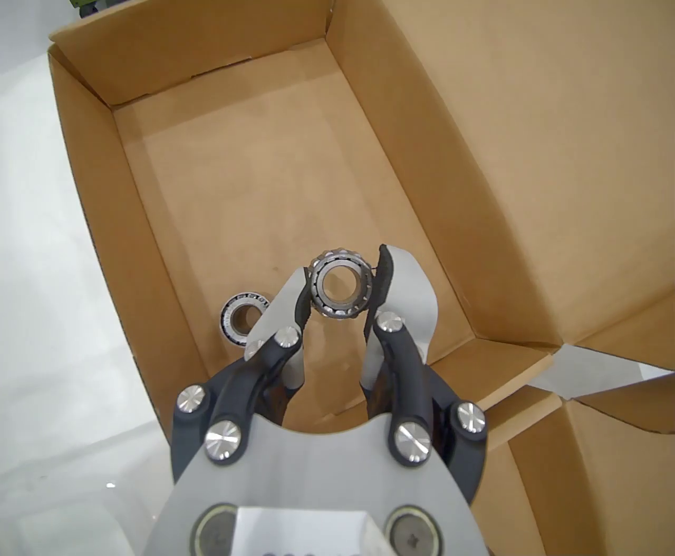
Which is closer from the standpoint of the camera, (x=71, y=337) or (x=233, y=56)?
(x=71, y=337)

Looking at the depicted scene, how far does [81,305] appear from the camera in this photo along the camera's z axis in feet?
0.60

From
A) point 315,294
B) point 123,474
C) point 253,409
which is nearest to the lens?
point 253,409

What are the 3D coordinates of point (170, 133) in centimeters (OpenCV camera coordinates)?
(-12.9, -10.9, 19.9)

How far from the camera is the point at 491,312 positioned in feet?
0.57

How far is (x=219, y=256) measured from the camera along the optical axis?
0.19 metres

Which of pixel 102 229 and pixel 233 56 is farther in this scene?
pixel 233 56

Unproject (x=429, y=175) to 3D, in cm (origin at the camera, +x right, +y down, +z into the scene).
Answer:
(7.2, -6.8, 18.1)

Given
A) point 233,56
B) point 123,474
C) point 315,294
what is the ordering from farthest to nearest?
point 233,56 → point 123,474 → point 315,294

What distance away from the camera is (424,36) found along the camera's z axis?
0.15m

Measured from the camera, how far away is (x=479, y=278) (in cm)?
17.3

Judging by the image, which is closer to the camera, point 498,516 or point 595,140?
point 595,140

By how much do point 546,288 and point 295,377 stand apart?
0.15m

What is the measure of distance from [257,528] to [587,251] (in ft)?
0.64

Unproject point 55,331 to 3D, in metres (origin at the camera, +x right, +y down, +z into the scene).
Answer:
(-0.208, 0.048, 0.178)

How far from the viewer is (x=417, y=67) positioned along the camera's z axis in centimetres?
15.7

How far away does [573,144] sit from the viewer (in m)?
0.14

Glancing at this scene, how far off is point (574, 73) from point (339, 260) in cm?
18.9

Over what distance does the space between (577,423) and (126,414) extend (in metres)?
0.29

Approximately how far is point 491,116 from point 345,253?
0.417 feet

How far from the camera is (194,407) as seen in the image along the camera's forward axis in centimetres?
6.8

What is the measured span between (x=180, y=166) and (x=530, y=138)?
0.24 meters

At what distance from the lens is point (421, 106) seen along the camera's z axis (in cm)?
16.5
